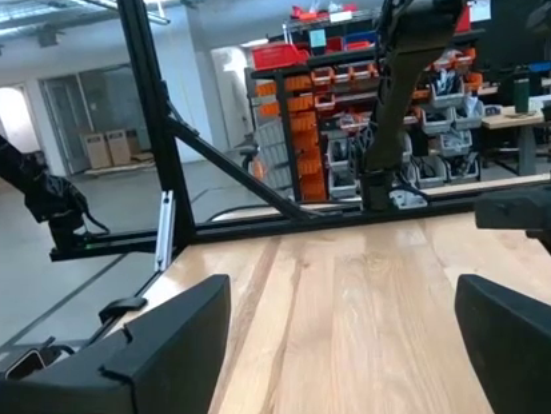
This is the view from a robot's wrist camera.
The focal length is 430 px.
I want the one farther from the camera, the spot at (114, 139) or the spot at (368, 175). -> the spot at (114, 139)
I want the one farther from the camera, the spot at (195, 102) or the spot at (548, 188). -> the spot at (195, 102)
I want the one farther from the camera, the spot at (320, 70) or the spot at (120, 306). -> the spot at (320, 70)
Tell me the distance from the viewpoint to the spot at (432, 278). I need it in inches. Round it. Don't use digits. -> twenty-one inches
Please estimate how far the spot at (195, 102) lies from the spot at (432, 278). I need it in inches. Round it. Don't use digits. -> two hundred six inches
How far is the spot at (320, 70) located from the spot at (548, 188) in inches? Round it. Don't use digits. -> ninety-four inches
